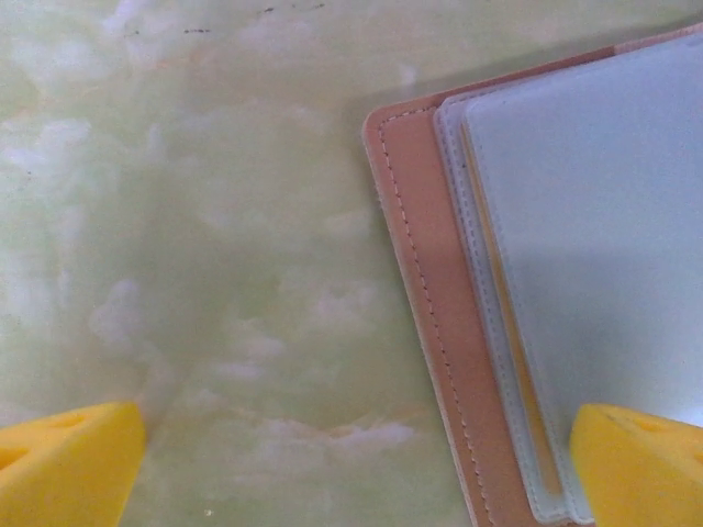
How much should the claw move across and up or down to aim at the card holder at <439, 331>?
1.9 centimeters to the right and 1.1 centimeters up

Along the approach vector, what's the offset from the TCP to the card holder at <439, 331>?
approx. 1.1 centimeters

